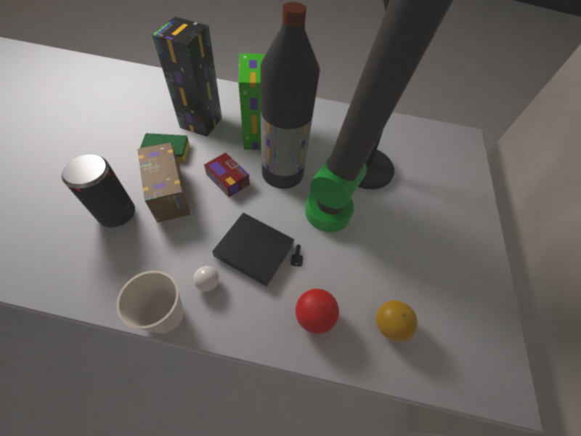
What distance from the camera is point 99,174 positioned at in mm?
456

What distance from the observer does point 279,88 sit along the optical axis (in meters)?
0.430

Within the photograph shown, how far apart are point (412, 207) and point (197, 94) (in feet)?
1.580

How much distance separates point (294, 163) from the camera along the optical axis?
563 mm

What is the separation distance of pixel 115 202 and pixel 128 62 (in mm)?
515

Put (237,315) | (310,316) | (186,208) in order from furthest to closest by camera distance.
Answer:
(186,208)
(237,315)
(310,316)

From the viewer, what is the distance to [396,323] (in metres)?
0.437

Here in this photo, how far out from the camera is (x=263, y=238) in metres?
0.530

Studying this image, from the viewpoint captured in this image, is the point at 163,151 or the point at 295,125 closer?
the point at 295,125

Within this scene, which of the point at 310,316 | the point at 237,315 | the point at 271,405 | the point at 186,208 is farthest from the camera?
the point at 271,405

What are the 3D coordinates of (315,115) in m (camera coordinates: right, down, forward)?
(0.062, -0.252, 0.749)

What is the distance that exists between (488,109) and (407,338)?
1.941 metres

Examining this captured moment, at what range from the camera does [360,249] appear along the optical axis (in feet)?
1.826

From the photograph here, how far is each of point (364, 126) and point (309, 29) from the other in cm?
223.8

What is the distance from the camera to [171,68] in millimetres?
564

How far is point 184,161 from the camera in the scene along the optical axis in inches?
25.08

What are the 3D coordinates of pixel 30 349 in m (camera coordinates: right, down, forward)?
(-0.845, 0.428, 0.990)

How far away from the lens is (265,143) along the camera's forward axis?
538 mm

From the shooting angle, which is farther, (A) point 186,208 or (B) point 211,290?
(A) point 186,208

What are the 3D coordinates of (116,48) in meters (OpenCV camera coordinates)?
(-1.099, -1.072, 1.928)

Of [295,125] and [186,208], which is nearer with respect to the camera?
[295,125]

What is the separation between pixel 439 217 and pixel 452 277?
12.6cm

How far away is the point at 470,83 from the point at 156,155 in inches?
84.86
